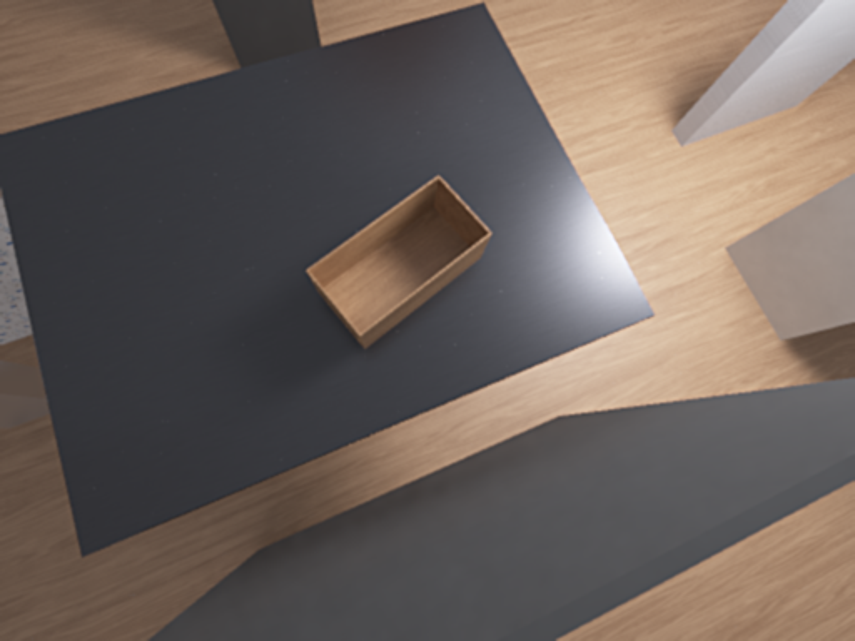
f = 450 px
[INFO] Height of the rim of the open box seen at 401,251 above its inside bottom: 5.0 in
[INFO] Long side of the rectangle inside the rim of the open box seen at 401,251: 13.1 in
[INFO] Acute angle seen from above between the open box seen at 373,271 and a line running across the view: 40°
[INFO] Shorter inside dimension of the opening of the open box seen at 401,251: 6.4 in
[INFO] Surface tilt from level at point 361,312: 0°
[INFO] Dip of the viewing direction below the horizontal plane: 75°
